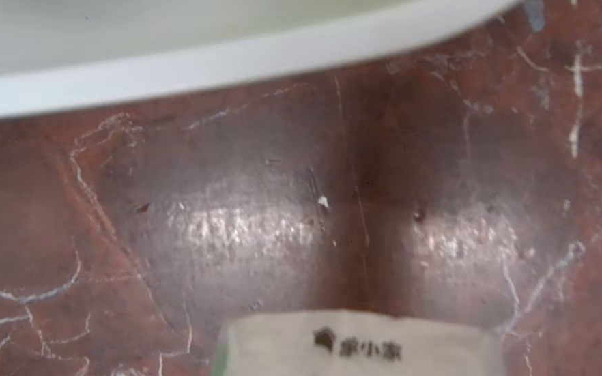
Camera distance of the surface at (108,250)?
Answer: About 16.0 cm.
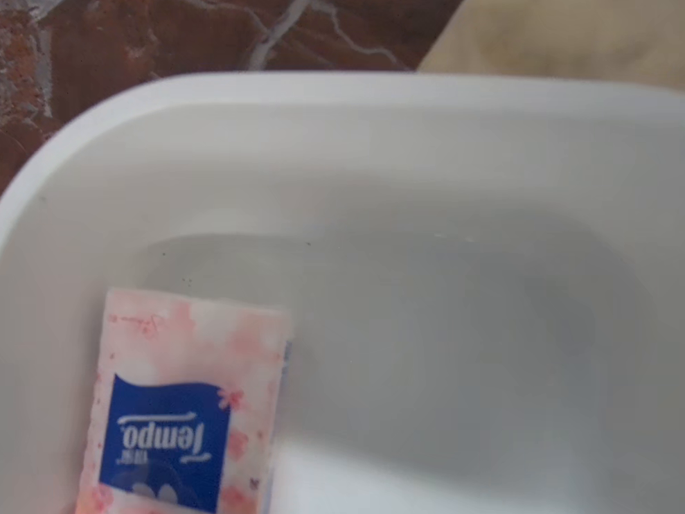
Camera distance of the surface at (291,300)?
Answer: About 14.4 cm.
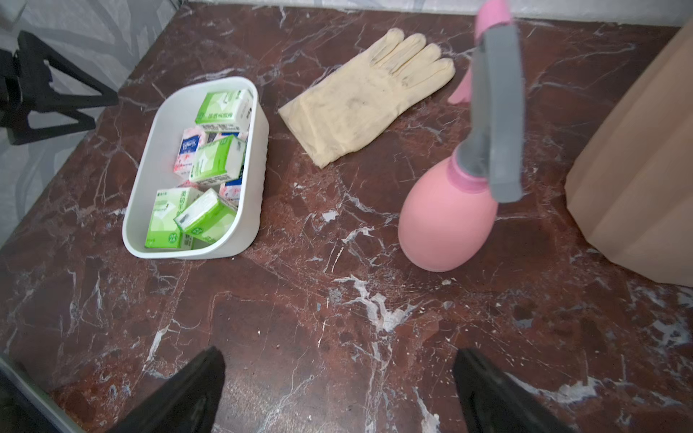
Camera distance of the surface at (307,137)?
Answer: About 35.7 cm.
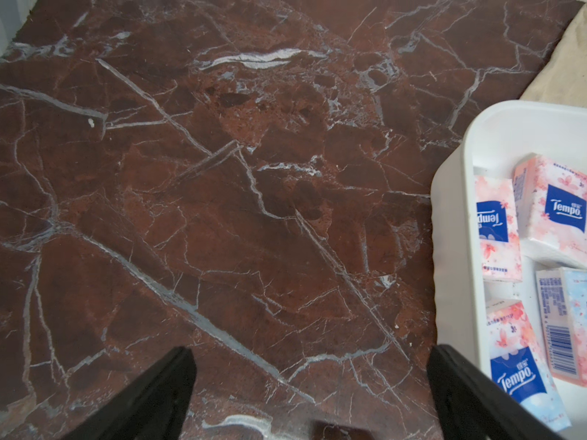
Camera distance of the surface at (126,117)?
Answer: About 22.6 cm.
